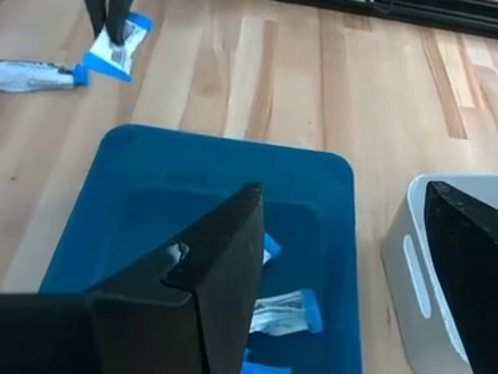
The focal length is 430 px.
Query: Is the gap between the fingertips and the blue tray located at (164, 173) smaller than 60 cm?
a) Yes b) No
Result: a
